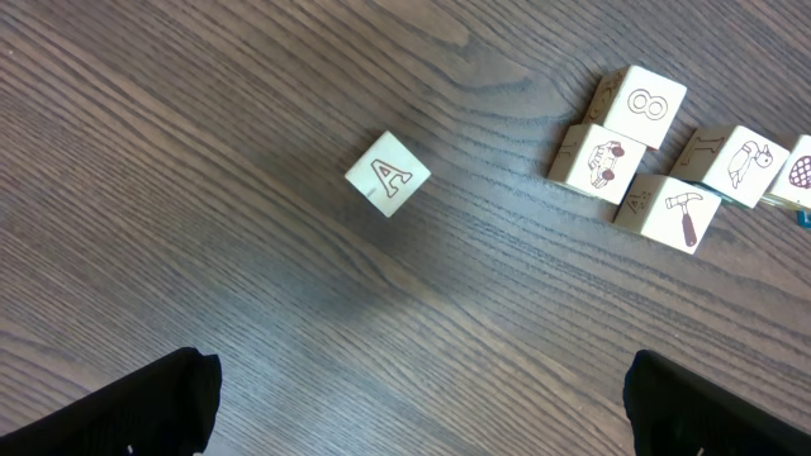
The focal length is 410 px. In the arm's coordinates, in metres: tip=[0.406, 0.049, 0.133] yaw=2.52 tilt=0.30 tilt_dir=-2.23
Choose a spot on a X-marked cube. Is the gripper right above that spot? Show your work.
X-marked cube: at (387, 175)
Where the gripper would land: (402, 251)
Offset right in the picture ~ -0.007 m
Offset up in the picture ~ 0.043 m
Picture right, in the arm's axes = (cos(yaw), sin(yaw)) = (cos(2.52), sin(2.52)) = (-0.813, 0.582)
Picture up, in the arm's axes = (-sin(yaw), cos(yaw)) = (-0.582, -0.813)
Move = offset right * picture right + offset up * picture up = -0.007 * (-0.813, 0.582) + 0.043 * (-0.582, -0.813) = (-0.019, -0.039) m
New position = tip + move = (0.406, 0.049) + (-0.019, -0.039) = (0.387, 0.010) m
Length of the move = sqrt((-0.019)**2 + (-0.039)**2) = 0.043 m
Lined up (within 0.02 m)? 0.043 >= 0.02, so no
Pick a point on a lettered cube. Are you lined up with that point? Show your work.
Lettered cube: at (790, 190)
Where the gripper would land: (402, 251)
Offset right in the picture ~ 0.185 m
Offset up in the picture ~ 0.038 m
Picture right, in the arm's axes = (cos(yaw), sin(yaw)) = (cos(2.52), sin(2.52)) = (-0.813, 0.582)
Picture up, in the arm's axes = (-sin(yaw), cos(yaw)) = (-0.582, -0.813)
Move = offset right * picture right + offset up * picture up = 0.185 * (-0.813, 0.582) + 0.038 * (-0.582, -0.813) = (-0.173, 0.077) m
New position = tip + move = (0.406, 0.049) + (-0.173, 0.077) = (0.233, 0.126) m
Length of the move = sqrt((-0.173)**2 + 0.077**2) = 0.189 m
Lined up (within 0.02 m)? 0.189 >= 0.02, so no
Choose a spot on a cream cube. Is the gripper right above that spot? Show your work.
Cream cube: at (730, 160)
Where the gripper would land: (402, 251)
Offset right in the picture ~ 0.156 m
Offset up in the picture ~ 0.052 m
Picture right, in the arm's axes = (cos(yaw), sin(yaw)) = (cos(2.52), sin(2.52)) = (-0.813, 0.582)
Picture up, in the arm's axes = (-sin(yaw), cos(yaw)) = (-0.582, -0.813)
Move = offset right * picture right + offset up * picture up = 0.156 * (-0.813, 0.582) + 0.052 * (-0.582, -0.813) = (-0.157, 0.049) m
New position = tip + move = (0.406, 0.049) + (-0.157, 0.049) = (0.249, 0.098) m
Length of the move = sqrt((-0.157)**2 + 0.049**2) = 0.164 m
Lined up (within 0.02 m)? 0.164 >= 0.02, so no
